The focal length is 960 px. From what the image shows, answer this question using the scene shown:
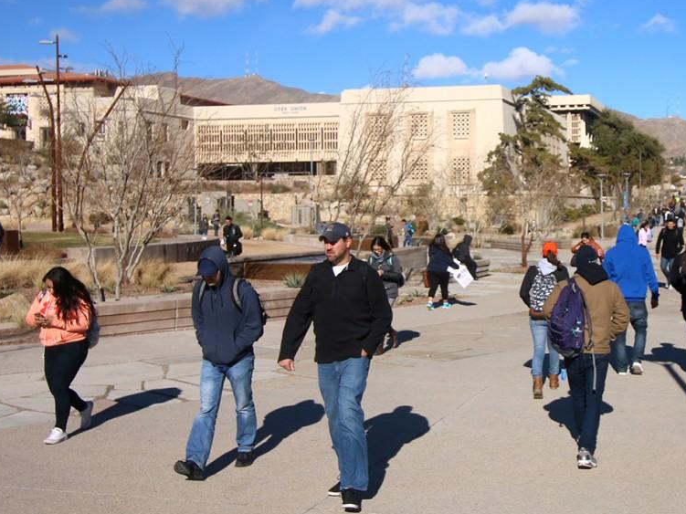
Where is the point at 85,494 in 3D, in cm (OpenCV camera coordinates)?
(-168, 155, 626)

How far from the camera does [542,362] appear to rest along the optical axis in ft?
31.7

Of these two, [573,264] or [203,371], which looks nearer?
[203,371]

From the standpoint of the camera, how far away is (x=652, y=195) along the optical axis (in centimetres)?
7922

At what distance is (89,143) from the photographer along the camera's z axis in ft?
54.9

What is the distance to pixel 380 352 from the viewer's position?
1251 centimetres

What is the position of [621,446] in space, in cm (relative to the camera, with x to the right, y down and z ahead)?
(225, 154, 770)

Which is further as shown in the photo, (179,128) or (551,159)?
(551,159)

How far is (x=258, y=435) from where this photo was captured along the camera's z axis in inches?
317

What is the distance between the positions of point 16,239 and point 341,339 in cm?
2083

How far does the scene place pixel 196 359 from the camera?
1177cm

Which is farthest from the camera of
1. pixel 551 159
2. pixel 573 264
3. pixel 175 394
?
pixel 551 159

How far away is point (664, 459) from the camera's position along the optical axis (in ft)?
24.1

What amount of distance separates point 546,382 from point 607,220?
57799 mm

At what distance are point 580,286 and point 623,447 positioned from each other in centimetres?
139

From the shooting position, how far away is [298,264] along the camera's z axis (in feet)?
78.1

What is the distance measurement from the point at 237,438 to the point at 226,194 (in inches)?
2389

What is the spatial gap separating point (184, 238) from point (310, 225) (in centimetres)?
1782

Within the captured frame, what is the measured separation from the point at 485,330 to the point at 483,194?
146 ft

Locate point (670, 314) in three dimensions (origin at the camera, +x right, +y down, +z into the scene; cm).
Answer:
(615, 108, 1785)

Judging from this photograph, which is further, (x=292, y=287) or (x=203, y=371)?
(x=292, y=287)

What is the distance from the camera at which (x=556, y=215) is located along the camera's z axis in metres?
45.8

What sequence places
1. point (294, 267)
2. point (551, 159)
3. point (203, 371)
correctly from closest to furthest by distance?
point (203, 371), point (294, 267), point (551, 159)
